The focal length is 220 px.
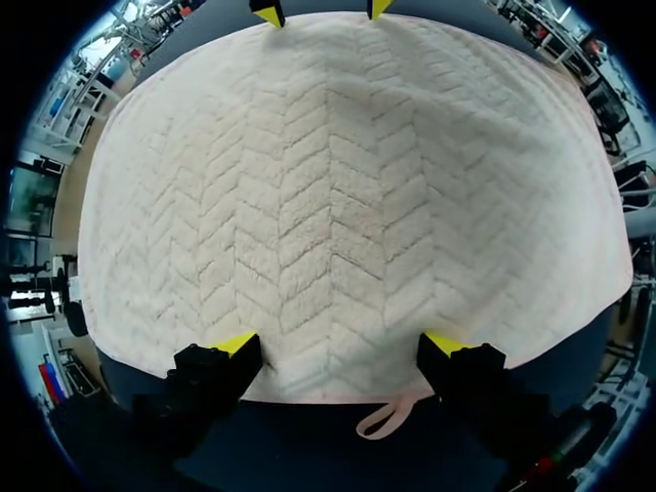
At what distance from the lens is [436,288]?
101 mm

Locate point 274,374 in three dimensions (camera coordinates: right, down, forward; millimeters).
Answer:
(-34, 66, 102)

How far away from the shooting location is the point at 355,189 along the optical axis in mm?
104

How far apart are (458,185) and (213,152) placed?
14.5 cm

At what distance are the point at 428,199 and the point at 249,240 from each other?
9.4 cm

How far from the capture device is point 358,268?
10.2 cm

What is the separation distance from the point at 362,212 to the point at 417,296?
0.163 feet

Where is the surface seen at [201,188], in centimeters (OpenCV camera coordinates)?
(-8.0, -3.9, 10.6)

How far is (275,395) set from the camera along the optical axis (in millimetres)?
101

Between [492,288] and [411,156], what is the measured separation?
0.09 metres

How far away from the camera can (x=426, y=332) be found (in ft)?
0.33

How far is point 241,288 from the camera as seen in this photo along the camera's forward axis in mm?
104

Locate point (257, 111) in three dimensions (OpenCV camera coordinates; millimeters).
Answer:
(-49, -88, 107)

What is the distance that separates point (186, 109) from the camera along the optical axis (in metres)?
0.11

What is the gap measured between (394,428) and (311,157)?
6.31 inches

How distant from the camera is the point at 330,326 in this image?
10.2 centimetres

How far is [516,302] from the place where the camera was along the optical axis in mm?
98

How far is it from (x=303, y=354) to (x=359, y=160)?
103mm
